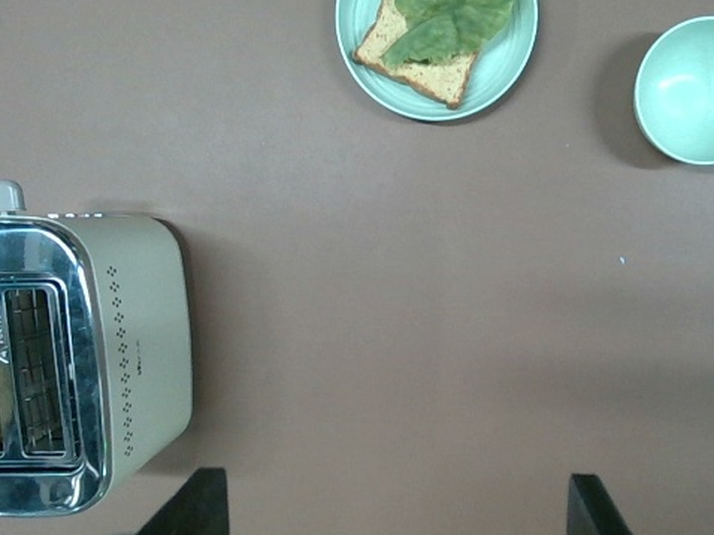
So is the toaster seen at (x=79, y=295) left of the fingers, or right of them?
left
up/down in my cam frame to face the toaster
up
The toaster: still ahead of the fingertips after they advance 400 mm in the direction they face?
no
